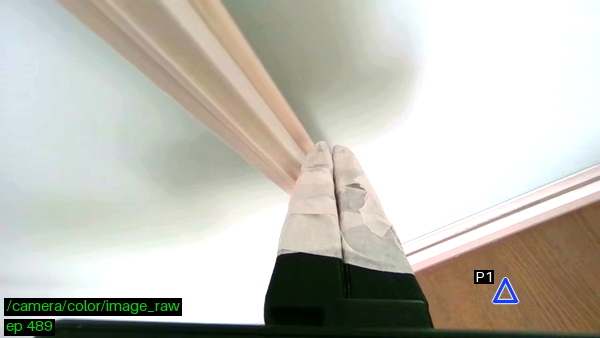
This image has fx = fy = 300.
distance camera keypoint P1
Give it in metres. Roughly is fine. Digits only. 0.65
